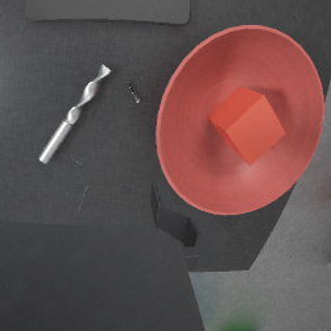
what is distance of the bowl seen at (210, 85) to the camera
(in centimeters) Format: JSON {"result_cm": 24.8}
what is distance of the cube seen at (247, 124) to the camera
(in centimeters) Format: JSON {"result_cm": 22.1}
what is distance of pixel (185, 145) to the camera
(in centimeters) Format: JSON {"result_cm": 26.0}
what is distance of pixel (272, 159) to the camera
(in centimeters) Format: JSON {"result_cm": 27.9}
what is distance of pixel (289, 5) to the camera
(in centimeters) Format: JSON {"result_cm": 23.1}
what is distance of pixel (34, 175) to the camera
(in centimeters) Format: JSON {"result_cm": 25.6}
